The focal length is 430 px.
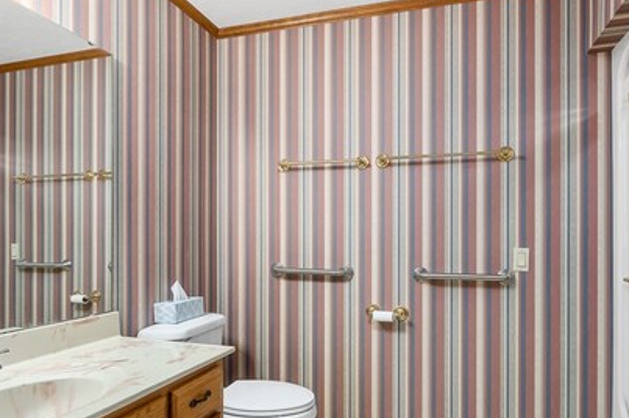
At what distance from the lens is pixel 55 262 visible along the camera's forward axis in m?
1.56

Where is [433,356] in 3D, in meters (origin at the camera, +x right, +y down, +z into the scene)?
(0.59, 0.73, 2.06)

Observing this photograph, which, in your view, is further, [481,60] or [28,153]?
[481,60]

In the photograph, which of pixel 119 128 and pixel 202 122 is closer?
pixel 119 128

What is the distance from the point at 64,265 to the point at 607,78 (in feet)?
7.78

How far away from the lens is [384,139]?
2218 mm

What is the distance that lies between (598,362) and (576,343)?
0.12 metres

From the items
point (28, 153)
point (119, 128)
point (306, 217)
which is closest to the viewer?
point (28, 153)

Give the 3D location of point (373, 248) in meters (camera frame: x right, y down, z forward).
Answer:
(0.31, 0.21, 2.19)

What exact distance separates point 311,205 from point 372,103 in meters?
0.61

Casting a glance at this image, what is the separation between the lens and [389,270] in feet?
7.09

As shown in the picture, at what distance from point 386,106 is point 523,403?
1579 mm

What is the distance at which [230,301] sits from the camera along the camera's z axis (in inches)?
96.5

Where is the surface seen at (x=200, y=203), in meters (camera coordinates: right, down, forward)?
(-0.61, -0.02, 2.39)

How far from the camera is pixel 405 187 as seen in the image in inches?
85.2

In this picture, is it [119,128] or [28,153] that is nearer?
[28,153]

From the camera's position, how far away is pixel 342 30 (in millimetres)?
2345

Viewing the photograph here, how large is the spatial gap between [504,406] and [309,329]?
1.02 metres

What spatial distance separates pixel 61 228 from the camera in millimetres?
1589

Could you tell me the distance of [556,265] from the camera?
1.93 metres

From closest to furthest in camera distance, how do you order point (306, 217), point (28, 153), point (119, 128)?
1. point (28, 153)
2. point (119, 128)
3. point (306, 217)

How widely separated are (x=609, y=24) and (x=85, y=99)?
202 cm

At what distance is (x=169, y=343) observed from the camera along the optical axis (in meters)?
1.60
